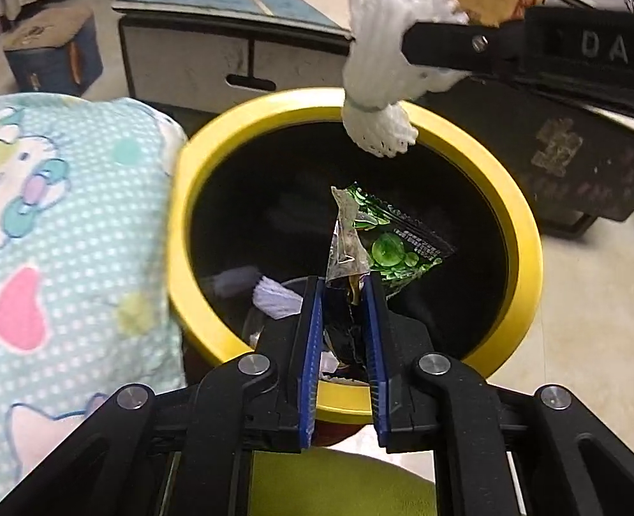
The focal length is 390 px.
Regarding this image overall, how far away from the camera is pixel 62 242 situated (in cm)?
14.7

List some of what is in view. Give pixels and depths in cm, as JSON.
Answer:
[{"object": "yellow-rimmed black bin", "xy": [522, 237], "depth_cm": 25.9}, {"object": "crinkled green foil wrapper", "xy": [391, 241], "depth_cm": 14.2}]

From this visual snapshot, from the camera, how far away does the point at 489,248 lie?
29.7 centimetres

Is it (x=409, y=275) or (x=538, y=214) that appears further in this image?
(x=538, y=214)

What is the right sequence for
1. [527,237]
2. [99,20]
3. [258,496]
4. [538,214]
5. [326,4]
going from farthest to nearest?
[99,20] > [538,214] > [326,4] > [527,237] > [258,496]

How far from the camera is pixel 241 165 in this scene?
0.312 m

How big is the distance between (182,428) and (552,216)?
1020 mm

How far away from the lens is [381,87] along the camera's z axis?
0.528 ft

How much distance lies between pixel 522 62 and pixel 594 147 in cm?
78.0

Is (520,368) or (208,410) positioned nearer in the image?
(208,410)

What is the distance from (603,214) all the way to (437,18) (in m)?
0.954

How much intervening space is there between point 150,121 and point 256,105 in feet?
0.366

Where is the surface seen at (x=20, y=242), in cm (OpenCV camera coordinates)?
(-13.3, -0.1, 14.0)

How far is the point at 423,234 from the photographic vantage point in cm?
14.5

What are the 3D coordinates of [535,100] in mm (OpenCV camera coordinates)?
(397, -274, 591)

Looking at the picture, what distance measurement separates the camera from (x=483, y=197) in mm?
303

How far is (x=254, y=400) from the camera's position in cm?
7.8

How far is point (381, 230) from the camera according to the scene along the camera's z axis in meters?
0.142
